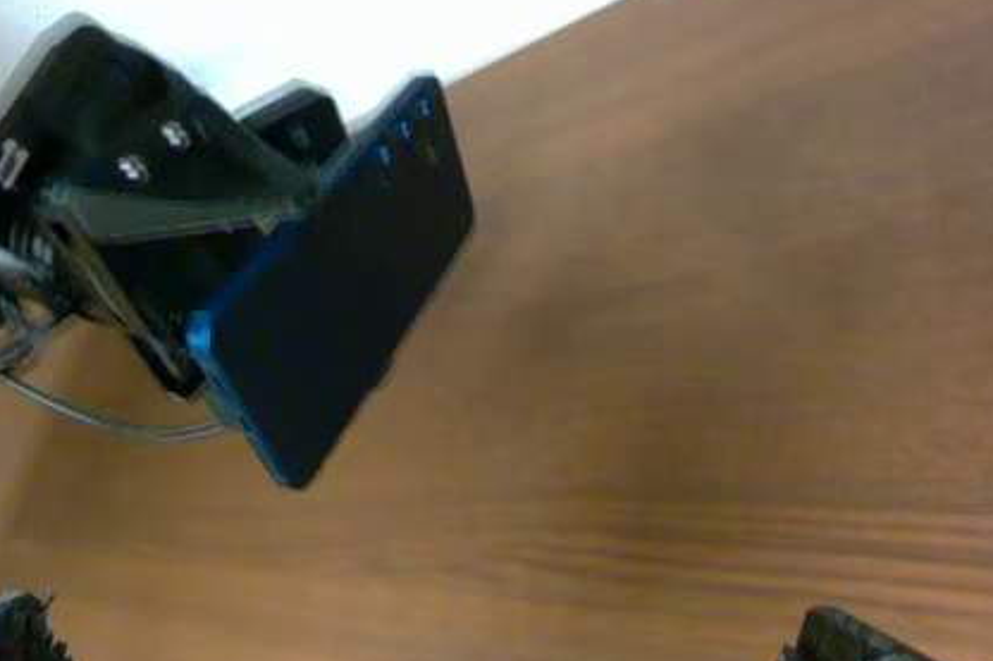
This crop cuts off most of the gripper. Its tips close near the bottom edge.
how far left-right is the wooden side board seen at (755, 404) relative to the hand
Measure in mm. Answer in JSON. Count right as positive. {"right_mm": 148}
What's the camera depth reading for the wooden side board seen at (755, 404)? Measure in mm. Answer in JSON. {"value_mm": 354}
